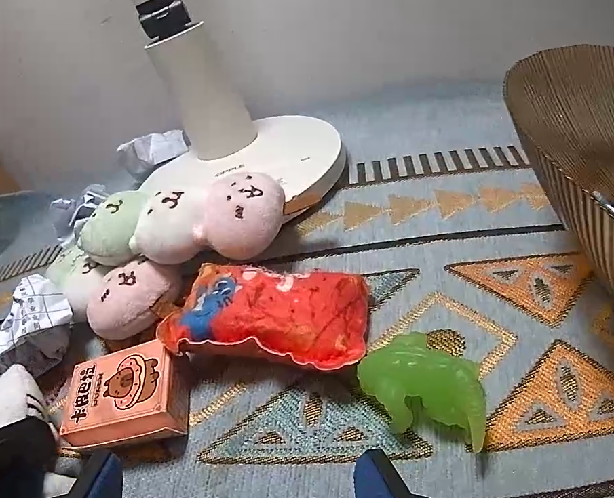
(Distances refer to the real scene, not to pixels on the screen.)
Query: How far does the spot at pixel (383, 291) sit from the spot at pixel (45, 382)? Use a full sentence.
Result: The estimated distance from the spot at pixel (383, 291) to the spot at pixel (45, 382) is 19.3 cm.
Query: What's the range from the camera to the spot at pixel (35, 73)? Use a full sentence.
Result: The depth at the spot at pixel (35, 73) is 33.1 cm.
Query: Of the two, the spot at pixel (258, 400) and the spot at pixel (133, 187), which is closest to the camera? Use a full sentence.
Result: The spot at pixel (258, 400) and the spot at pixel (133, 187) differ in depth, and the closer of them is the spot at pixel (258, 400).
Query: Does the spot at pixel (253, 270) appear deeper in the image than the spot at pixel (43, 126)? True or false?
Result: false
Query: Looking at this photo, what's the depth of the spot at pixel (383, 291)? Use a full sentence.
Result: As far as I can tell, the spot at pixel (383, 291) is 18.8 cm from the camera.
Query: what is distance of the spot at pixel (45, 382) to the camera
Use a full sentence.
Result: The spot at pixel (45, 382) has a depth from the camera of 19.7 cm.
